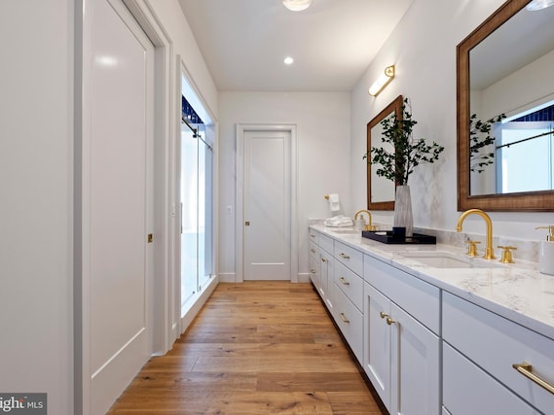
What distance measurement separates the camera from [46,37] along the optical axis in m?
0.94

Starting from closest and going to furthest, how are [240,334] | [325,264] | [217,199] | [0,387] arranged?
[0,387], [240,334], [325,264], [217,199]

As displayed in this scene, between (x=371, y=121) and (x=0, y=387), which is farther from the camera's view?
(x=371, y=121)

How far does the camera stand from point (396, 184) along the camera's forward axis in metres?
2.16

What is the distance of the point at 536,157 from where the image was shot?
40.6 inches

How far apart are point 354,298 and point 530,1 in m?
1.65

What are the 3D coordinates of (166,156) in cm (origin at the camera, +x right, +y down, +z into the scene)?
(-73, -34, 186)

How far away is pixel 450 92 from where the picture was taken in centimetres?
159

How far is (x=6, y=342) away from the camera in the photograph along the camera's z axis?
82 centimetres

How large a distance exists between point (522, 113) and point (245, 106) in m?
3.14

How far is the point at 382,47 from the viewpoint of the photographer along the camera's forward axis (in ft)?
8.55

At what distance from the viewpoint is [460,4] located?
150 centimetres

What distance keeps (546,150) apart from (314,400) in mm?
1550

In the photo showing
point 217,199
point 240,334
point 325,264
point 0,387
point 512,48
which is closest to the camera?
point 0,387

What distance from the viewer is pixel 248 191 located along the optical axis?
3765 mm

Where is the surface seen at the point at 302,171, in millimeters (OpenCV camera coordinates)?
(359, -495, 3687)

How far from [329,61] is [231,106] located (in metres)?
1.45

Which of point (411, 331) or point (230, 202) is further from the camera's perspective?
point (230, 202)

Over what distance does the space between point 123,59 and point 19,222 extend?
1.05 metres

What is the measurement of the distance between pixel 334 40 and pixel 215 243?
8.70 feet

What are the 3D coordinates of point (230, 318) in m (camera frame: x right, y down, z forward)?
(-0.42, 1.01, 2.48)

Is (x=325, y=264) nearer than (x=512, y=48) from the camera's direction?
No

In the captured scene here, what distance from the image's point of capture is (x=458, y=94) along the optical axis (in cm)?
150
